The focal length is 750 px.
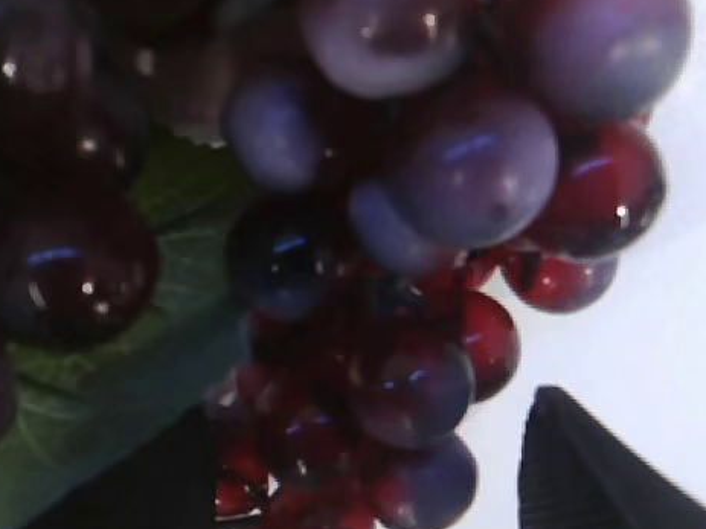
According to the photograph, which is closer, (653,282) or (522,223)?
(522,223)

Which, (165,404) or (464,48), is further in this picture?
(165,404)

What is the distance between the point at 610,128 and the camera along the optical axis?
0.086 meters

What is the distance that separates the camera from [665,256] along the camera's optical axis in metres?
0.154

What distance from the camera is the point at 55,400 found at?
0.103 meters

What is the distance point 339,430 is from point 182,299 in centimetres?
3.1

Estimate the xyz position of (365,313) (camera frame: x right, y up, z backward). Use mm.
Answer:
(2, -7, -110)

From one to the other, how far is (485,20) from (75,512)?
69 millimetres

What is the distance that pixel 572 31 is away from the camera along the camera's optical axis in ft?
0.245

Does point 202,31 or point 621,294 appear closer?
point 202,31

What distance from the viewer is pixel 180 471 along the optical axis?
0.100m

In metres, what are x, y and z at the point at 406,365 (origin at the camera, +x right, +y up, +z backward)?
(0.007, -0.014, -0.103)

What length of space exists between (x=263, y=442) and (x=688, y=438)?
4.47 inches

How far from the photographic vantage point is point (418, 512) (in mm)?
117

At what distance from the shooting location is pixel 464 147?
0.077 meters

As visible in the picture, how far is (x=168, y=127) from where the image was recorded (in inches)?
4.85

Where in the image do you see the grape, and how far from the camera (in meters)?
[385, 221], 0.099 meters
